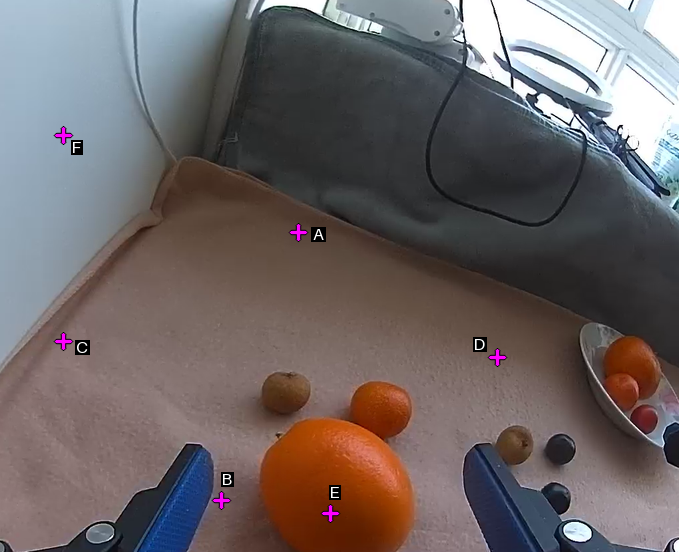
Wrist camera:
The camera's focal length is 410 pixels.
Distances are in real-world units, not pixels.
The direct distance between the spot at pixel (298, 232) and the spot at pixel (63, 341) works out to 23 cm.
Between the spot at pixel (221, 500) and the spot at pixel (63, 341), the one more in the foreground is the spot at pixel (221, 500).
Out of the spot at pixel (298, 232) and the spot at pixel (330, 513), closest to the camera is the spot at pixel (330, 513).
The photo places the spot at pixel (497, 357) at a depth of 34 cm.
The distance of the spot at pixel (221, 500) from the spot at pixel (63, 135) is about 21 cm.
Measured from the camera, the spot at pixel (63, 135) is 18 cm away.
